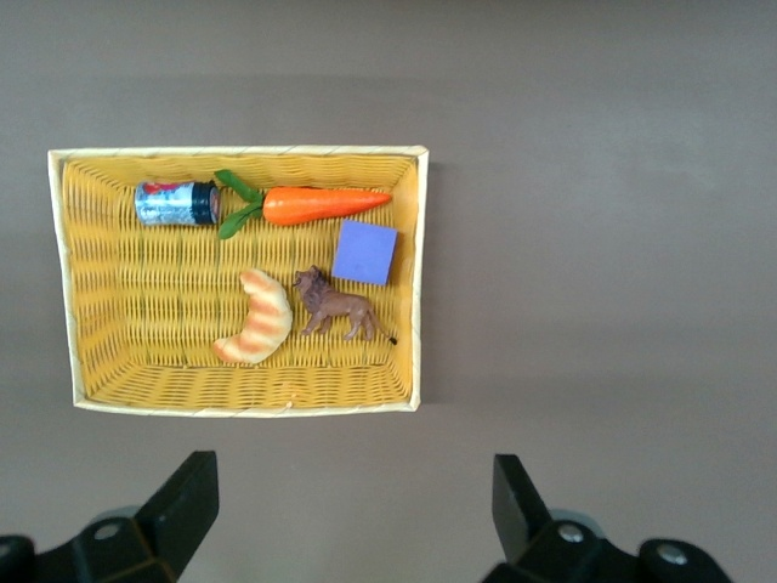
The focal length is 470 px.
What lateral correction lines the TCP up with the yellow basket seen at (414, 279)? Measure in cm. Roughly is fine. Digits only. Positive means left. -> -4
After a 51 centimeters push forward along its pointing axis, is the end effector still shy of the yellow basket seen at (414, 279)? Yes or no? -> No
